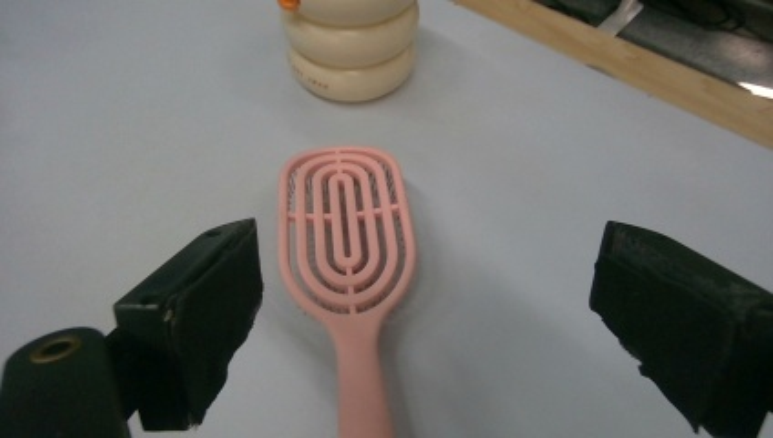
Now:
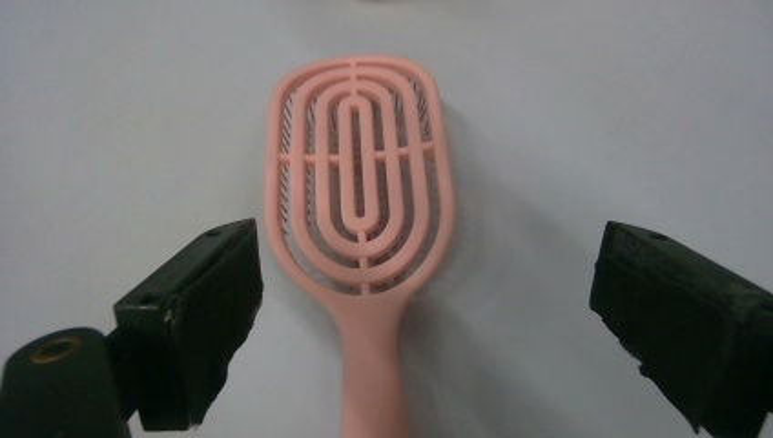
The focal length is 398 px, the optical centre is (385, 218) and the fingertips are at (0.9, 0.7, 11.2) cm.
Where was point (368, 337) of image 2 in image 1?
[357, 348]
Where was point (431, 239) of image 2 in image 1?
[399, 274]
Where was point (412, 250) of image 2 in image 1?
[386, 281]
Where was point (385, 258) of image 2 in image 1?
[367, 287]
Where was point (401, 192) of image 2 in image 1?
[377, 239]
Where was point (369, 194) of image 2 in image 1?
[353, 241]
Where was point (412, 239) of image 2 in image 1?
[386, 273]
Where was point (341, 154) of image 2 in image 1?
[332, 213]
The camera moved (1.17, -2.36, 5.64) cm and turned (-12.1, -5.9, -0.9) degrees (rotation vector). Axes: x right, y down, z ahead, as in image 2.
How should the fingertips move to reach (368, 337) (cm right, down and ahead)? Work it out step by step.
Match in image 1: (357, 348)
Lens distortion: small
Without the rotation = (357, 348) rotated by (12.1, 5.9, 0.9) degrees = (397, 259)
Shift in y = 259 - 337 = -78 px
Pixels from centre = 259 - 218 = 41 px
Depth = (focal length × move down - pixels from centre × move ahead) / shift = (398 × (-2.36) - 41 × 5.64) / (-78) = (-939.28 - 231.24) / (-78) = -1170.52 / (-78) = 15.0 cm
Right of the camera = (x - centre x) × depth / focal length = (368 - 385) × 15.0 / 398 = -0.6 cm
Down from the camera = (y - centre y) × depth / focal length = (337 - 218) × 15.0 / 398 = 4.5 cm
Offset = (right, down, depth) - fingertips = (-0.6, 4.5, 15.0) - (0.9, 0.7, 11.2) = (-1.5, 3.8, 3.8) cm
Between the fingers? no
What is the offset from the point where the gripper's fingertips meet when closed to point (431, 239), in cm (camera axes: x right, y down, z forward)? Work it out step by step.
Match in image 1: (399, 274)
Lens distortion: small
Without the rotation = (399, 274) rotated by (12.1, 5.9, 0.9) degrees = (440, 190)
Shift in y = 190 - 239 = -49 px
Pixels from centre = 190 - 218 = -28 px
Depth = (focal length × move down - pixels from centre × move ahead) / shift = (398 × (-2.36) - (-28) × 5.64) / (-49) = (-939.28 - (-157.92)) / (-49) = -781.36 / (-49) = 15.9 cm
Right of the camera = (x - centre x) × depth / focal length = (431 - 385) × 15.9 / 398 = 1.8 cm
Down from the camera = (y - centre y) × depth / focal length = (239 - 218) × 15.9 / 398 = 0.8 cm
Offset = (right, down, depth) - fingertips = (1.8, 0.8, 15.9) - (0.9, 0.7, 11.2) = (0.9, 0.1, 4.7) cm
Between the fingers? no
